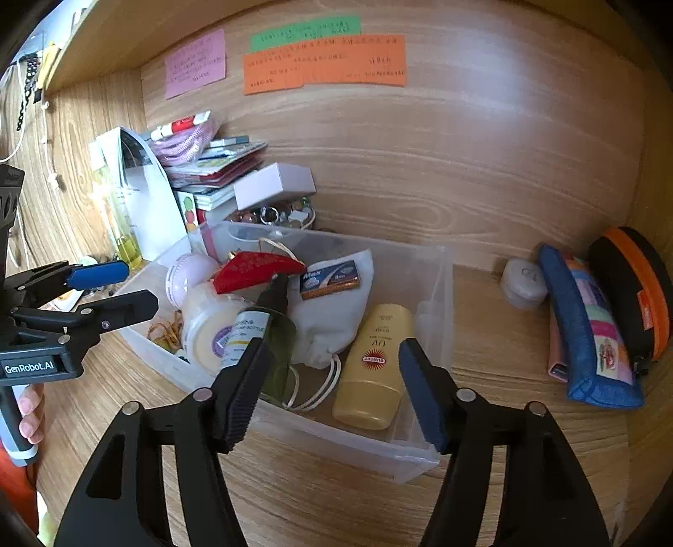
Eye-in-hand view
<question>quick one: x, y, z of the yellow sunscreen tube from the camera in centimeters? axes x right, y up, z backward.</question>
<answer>3.0, -5.8, -16.7</answer>
